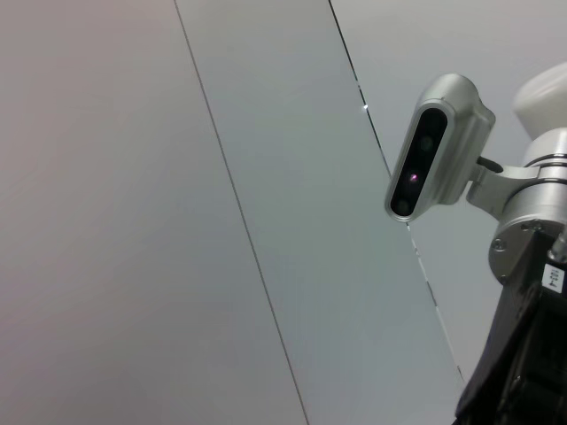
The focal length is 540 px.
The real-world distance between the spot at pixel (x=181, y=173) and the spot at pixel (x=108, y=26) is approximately 17cm.
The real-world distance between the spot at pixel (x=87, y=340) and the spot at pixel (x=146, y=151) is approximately 20cm.
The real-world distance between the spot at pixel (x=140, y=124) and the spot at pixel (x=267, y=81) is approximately 18cm.
